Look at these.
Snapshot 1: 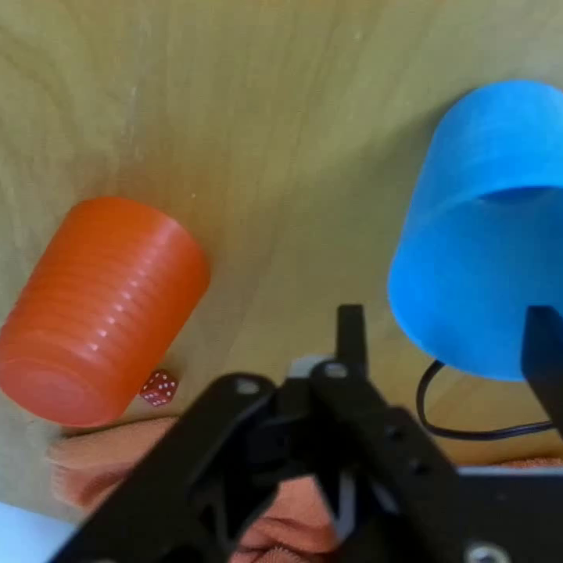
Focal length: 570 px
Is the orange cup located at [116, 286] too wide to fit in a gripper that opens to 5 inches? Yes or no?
No.
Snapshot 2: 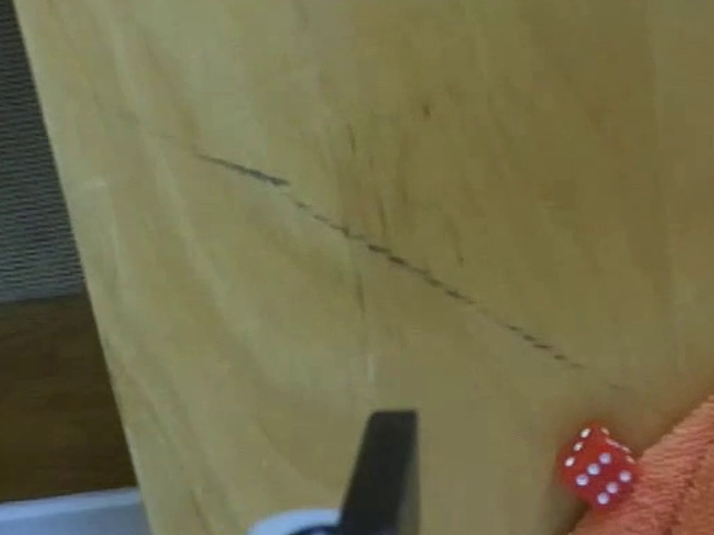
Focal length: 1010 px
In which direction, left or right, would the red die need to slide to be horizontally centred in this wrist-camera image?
Left.
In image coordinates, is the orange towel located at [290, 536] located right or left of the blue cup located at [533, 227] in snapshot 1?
Left.
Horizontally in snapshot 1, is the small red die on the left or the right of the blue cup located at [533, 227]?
Left.
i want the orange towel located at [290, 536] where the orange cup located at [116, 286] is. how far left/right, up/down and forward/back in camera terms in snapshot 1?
Left: 2.3 inches, then up: 7.3 inches, then back: 7.2 inches.
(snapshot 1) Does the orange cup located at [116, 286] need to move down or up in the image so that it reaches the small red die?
Down.
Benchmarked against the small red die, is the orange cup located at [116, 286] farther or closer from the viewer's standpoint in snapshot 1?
Closer.
